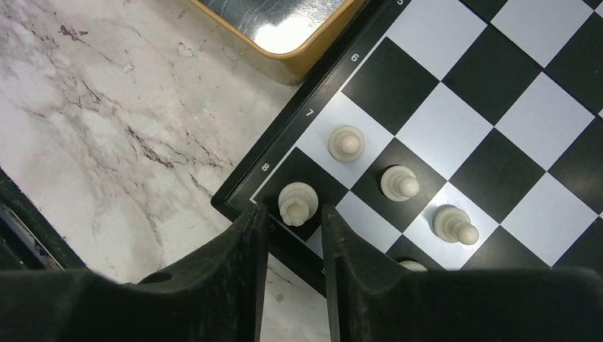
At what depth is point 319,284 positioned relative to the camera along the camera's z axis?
160mm

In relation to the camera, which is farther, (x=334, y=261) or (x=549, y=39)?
(x=549, y=39)

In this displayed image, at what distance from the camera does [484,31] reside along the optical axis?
14.7 cm

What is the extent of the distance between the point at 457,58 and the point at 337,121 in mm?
59

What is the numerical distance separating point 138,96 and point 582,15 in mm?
208

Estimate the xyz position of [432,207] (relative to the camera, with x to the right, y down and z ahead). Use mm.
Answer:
(59, 16, 154)

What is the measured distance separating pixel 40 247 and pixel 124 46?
4.60 inches

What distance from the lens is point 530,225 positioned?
0.153 metres

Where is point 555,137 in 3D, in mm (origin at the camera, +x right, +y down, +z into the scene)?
(113, -15, 149)

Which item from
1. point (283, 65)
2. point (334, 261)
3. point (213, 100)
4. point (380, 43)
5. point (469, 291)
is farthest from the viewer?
point (213, 100)

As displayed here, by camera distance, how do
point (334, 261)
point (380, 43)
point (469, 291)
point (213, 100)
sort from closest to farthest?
point (469, 291), point (334, 261), point (380, 43), point (213, 100)

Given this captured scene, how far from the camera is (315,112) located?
153mm

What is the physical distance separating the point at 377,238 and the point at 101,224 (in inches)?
5.56

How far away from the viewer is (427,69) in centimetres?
14.9

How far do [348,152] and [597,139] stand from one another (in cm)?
11.1

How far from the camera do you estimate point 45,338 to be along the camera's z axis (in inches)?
1.21

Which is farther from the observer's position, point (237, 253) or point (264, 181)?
point (264, 181)

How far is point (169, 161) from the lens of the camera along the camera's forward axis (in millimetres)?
174

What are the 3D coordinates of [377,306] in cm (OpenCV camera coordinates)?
(1.0, 1.8, 4.5)

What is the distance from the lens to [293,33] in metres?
0.163

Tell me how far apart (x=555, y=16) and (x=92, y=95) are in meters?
0.220

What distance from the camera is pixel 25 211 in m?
0.183

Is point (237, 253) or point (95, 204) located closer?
point (237, 253)
